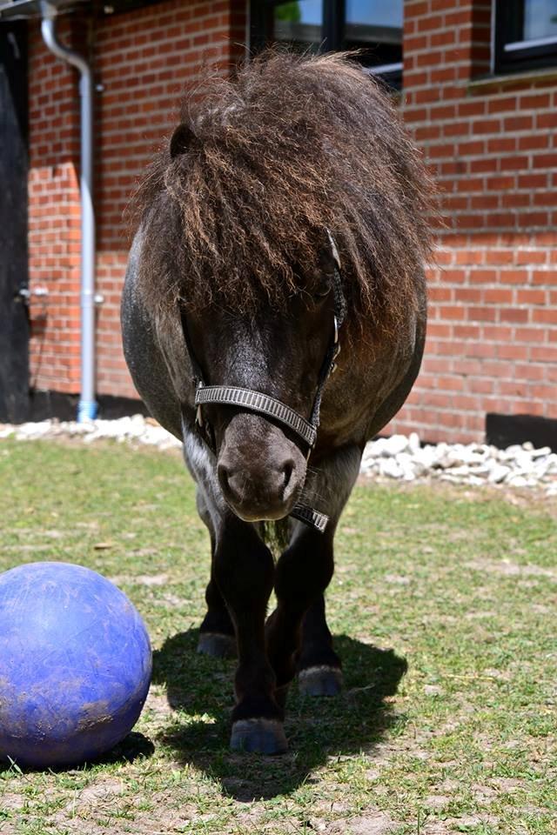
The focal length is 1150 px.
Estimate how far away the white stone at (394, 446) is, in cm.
846.1
